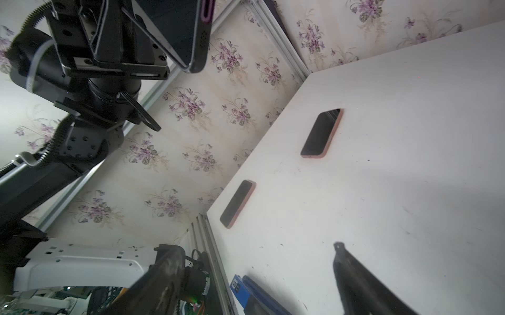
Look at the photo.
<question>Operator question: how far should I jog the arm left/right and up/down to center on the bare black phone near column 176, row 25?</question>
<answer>Shift it 4.5 cm to the left and 10.5 cm up.</answer>
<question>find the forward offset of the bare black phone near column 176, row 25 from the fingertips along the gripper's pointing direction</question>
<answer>The bare black phone near column 176, row 25: 6.4 cm.</answer>
